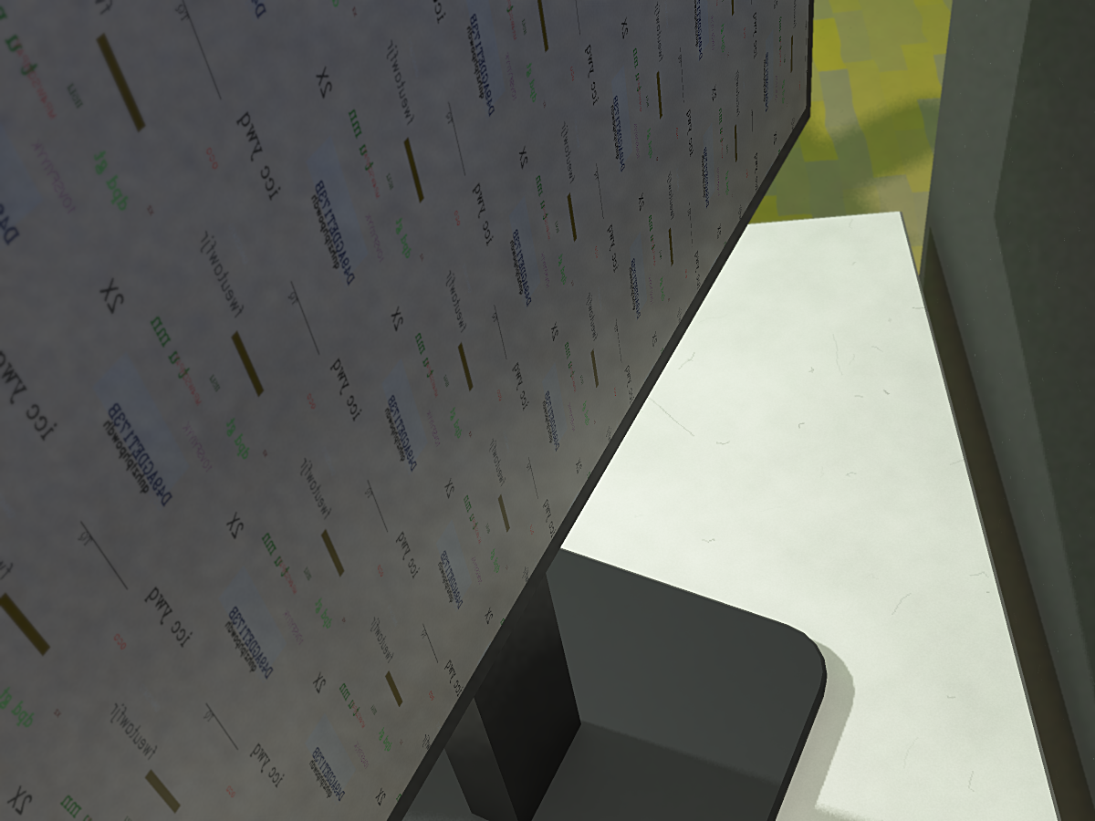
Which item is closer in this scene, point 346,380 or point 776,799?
point 346,380

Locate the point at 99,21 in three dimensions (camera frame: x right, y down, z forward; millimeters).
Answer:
(-70, -60, 191)

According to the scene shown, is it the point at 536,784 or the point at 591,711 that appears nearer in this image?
the point at 536,784

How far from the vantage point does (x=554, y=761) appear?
518 millimetres

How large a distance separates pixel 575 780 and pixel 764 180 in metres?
0.271

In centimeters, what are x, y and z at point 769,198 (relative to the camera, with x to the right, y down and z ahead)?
(36.7, -35.1, 203.0)

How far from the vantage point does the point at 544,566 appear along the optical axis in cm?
42.3

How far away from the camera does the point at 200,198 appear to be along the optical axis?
8.72 inches

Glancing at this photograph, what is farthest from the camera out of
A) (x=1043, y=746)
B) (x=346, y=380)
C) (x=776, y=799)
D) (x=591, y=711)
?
(x=1043, y=746)

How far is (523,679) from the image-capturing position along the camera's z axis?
46.0 cm

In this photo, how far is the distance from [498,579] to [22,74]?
9.45 inches

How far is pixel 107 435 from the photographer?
216mm

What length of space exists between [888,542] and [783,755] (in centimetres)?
12.9

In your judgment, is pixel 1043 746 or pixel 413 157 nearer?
pixel 413 157

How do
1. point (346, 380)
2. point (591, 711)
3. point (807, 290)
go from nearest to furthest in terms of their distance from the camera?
point (346, 380)
point (591, 711)
point (807, 290)

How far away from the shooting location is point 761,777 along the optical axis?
1.675ft

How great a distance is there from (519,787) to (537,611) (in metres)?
0.083

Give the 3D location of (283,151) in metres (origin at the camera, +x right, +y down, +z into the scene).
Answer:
(-0.051, -0.050, 0.239)

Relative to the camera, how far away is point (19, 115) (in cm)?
18.2

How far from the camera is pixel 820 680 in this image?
0.537m

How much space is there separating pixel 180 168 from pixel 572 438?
0.218m

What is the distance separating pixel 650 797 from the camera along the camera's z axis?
511 millimetres

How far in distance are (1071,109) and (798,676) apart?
0.259m
